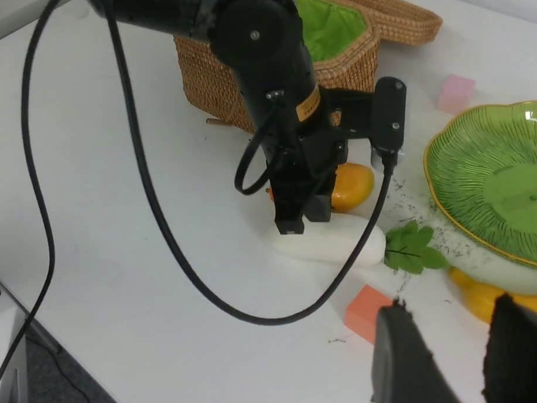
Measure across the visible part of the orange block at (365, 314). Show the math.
Actual size ≈ 4.8 cm
Edge pixels: (354, 333), (379, 292)
Size in pixels = √((379 - 354)² + (333 - 292)²) = 48 px
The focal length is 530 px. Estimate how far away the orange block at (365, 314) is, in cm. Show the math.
Distance from the camera = focal length · actual size / size in pixels = 530 · 4.8 / 48 = 53.0 cm
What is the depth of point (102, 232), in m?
0.652
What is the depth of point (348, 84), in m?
0.629
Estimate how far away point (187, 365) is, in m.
0.528
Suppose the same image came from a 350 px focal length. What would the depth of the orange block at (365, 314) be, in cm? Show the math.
Distance from the camera = focal length · actual size / size in pixels = 350 · 4.8 / 48 = 35.0 cm
